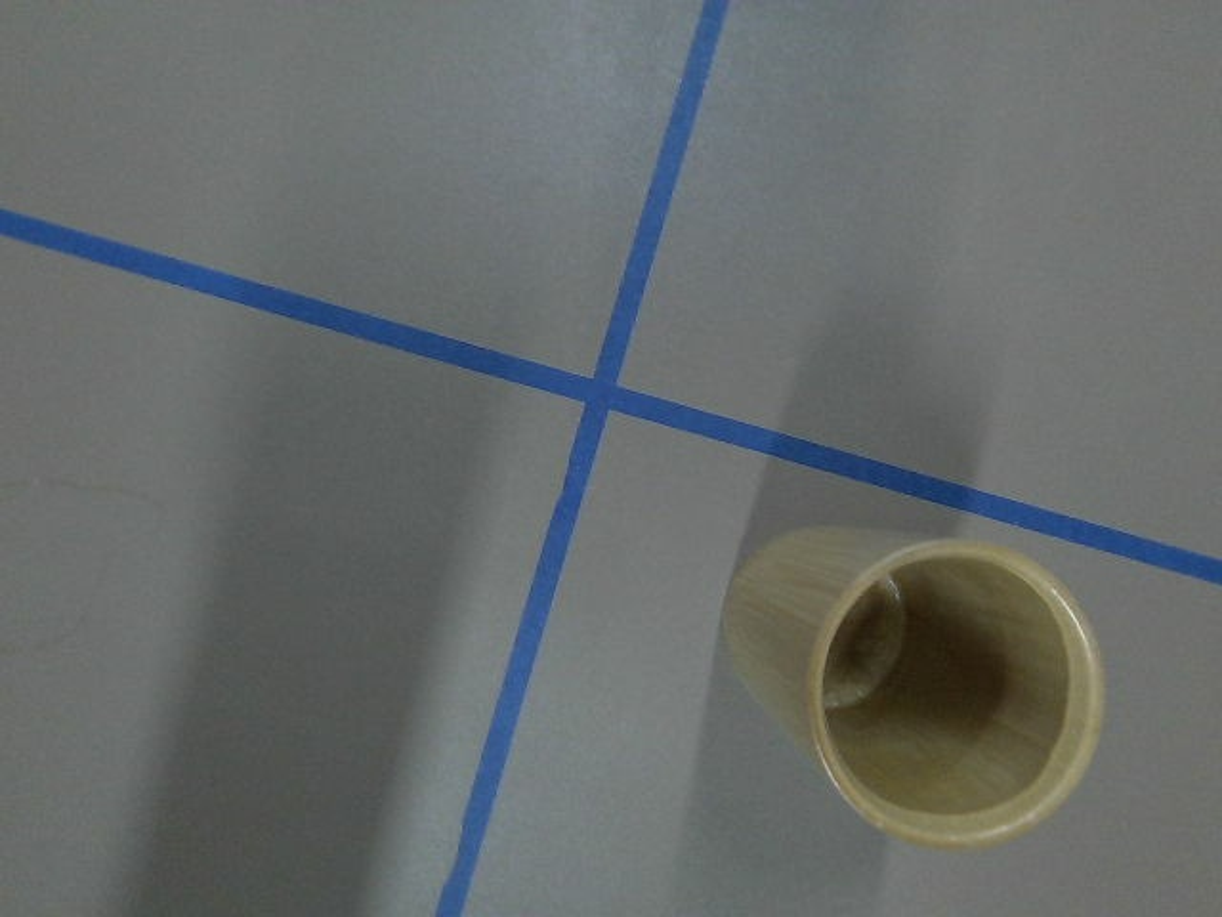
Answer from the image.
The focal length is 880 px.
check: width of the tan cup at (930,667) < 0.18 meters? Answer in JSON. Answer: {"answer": true}
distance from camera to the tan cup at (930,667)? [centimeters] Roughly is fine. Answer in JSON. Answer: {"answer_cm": 33}
